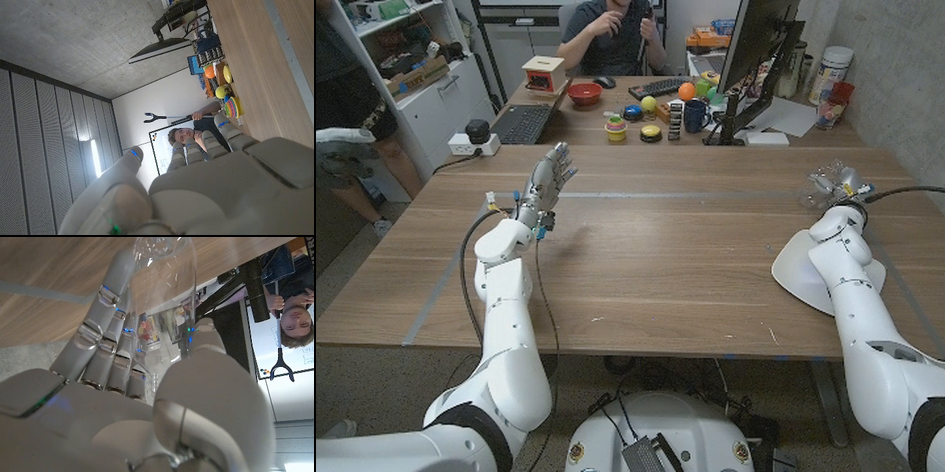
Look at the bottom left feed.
(1) camera distance: the spot at (204, 298) less than the spot at (298, 390)?
Solution: Yes.
(2) Do you think the spot at (206, 293) or the spot at (280, 382) is closer to the camera?
Solution: Looking at the spot at (206, 293) and the spot at (280, 382), what sits nearer the lens is the spot at (206, 293).
(3) What's the distance from my viewpoint to the spot at (56, 324)? Measure in metres.
Solution: From the viewpoint of this photo, the spot at (56, 324) is 0.27m away.
(4) Measure the straight-line distance from the spot at (204, 298) to the spot at (56, 324). Measure in metres.
Solution: The actual distance between the spot at (204, 298) and the spot at (56, 324) is close to 0.64m.
